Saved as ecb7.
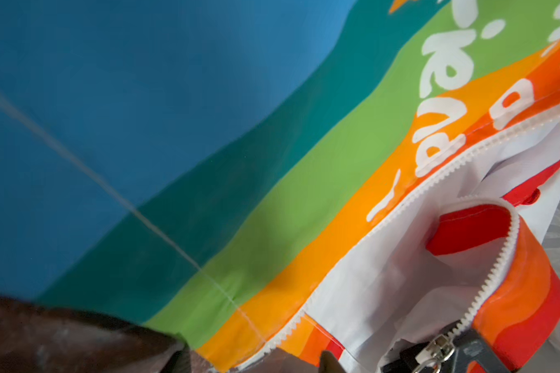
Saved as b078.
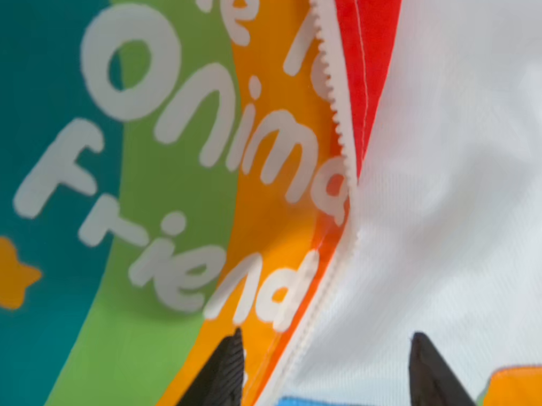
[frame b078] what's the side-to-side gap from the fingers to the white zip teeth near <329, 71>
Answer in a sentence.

Centering the tool tip on the white zip teeth near <329, 71> calls for a sideways translation of 0.005 m right.

